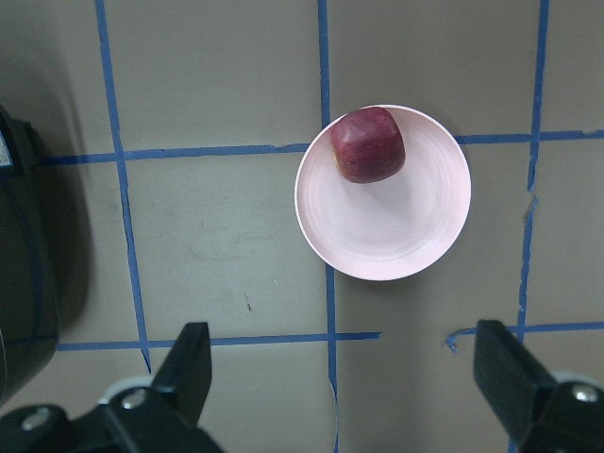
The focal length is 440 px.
Does the TCP fall short of the dark red apple at (368, 145) after 200 millimetres along its heading? Answer: yes
Follow the gripper's pointing line: does it get within 34 millimetres of the dark red apple at (368, 145)? Answer: no
